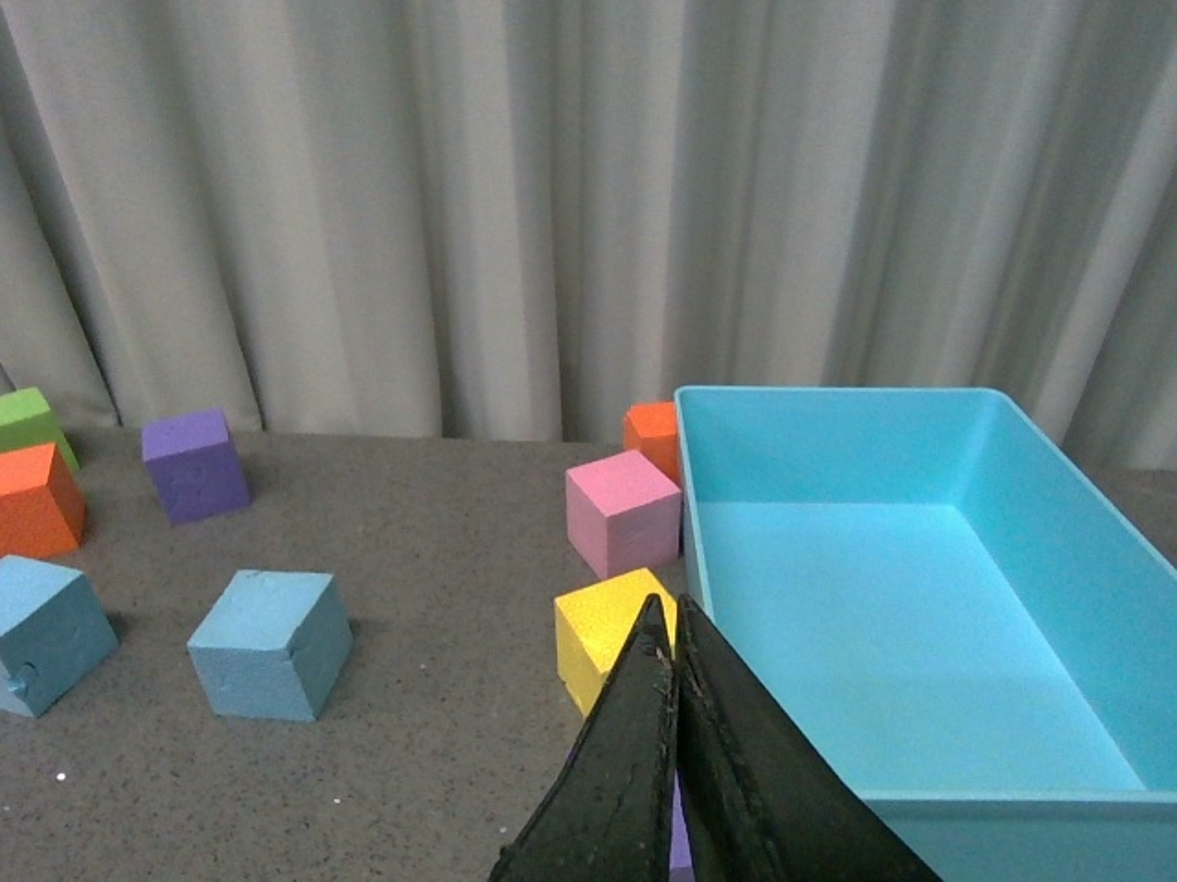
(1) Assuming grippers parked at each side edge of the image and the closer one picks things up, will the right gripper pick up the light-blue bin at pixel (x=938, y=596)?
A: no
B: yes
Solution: B: yes
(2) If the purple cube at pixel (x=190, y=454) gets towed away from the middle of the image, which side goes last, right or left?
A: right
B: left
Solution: A: right
